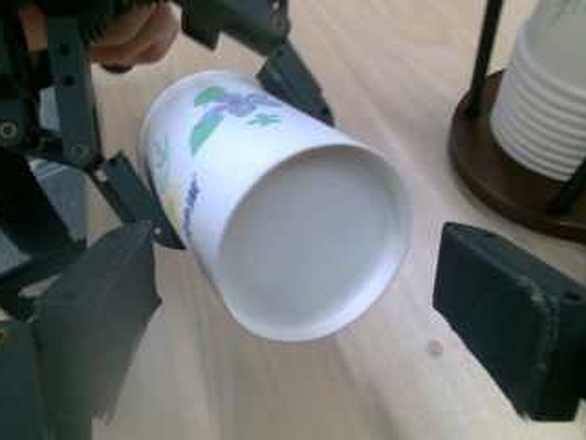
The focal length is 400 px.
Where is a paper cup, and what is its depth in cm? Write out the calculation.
Position in the image: (282, 197)
Opposite edges: (191, 249), (355, 143)
Apparent span = sqrt((355 - 191)**2 + (249 - 143)**2) = 195 px
Physical span ~ 4.7 cm
Depth = focal length * physical span / apparent span = 400 * 4.7 / 195 = 9.6 cm
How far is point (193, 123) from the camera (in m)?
0.116
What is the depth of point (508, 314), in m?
0.074
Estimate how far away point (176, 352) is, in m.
0.186
